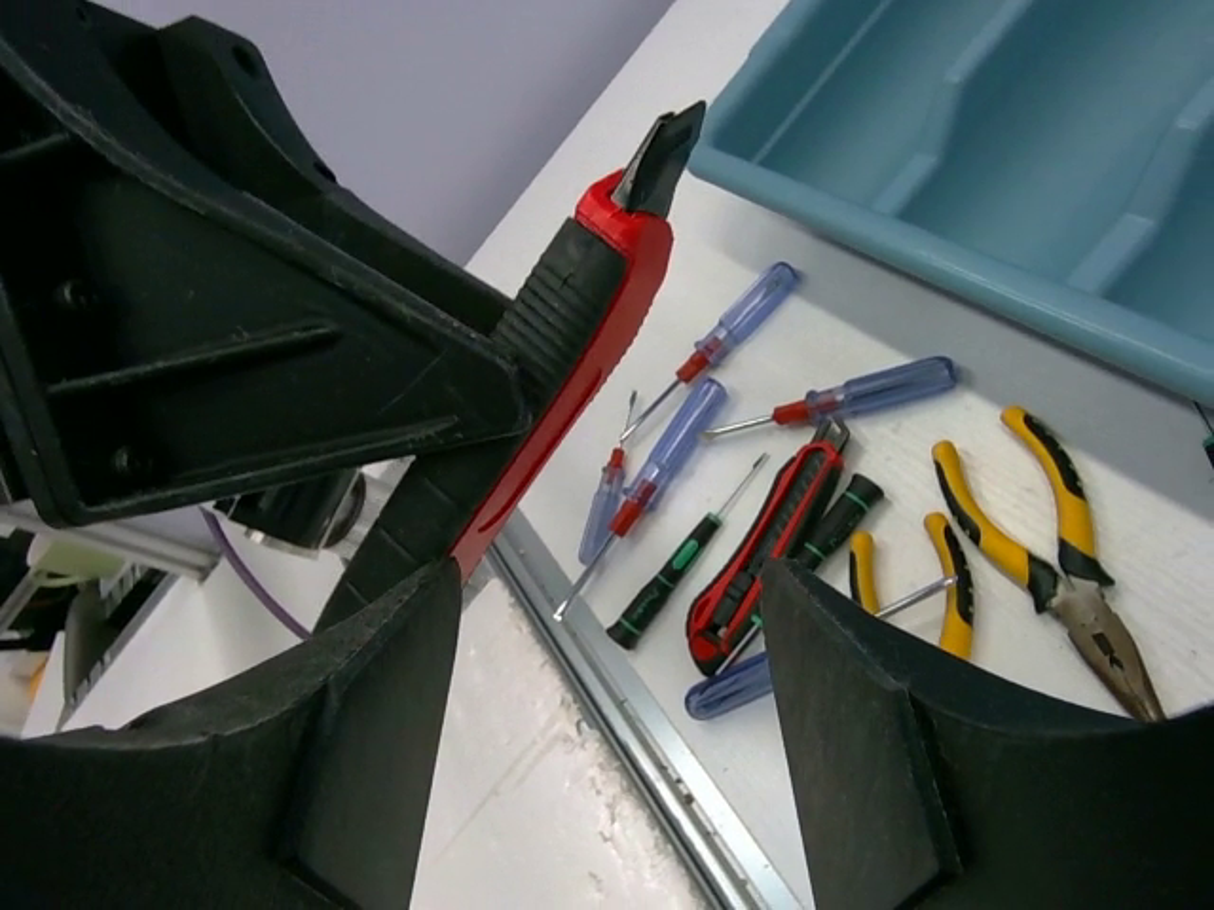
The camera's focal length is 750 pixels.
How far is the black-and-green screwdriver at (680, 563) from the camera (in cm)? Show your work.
Actual size ≈ 14.5 cm
Edge pixels: (618, 641), (768, 455)
Apparent size = √((768 − 618)² + (641 − 455)²) = 239 px
Distance = focal length × actual size / apparent size = 750 × 14.5 / 239 = 45.5 cm
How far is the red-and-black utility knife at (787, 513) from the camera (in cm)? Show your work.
Actual size ≈ 15.5 cm
Edge pixels: (692, 659), (844, 428)
Apparent size = √((844 − 692)² + (659 − 428)²) = 277 px
Distance = focal length × actual size / apparent size = 750 × 15.5 / 277 = 42.0 cm
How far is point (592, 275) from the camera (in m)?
0.125
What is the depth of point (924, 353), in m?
0.419
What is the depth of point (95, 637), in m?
0.985
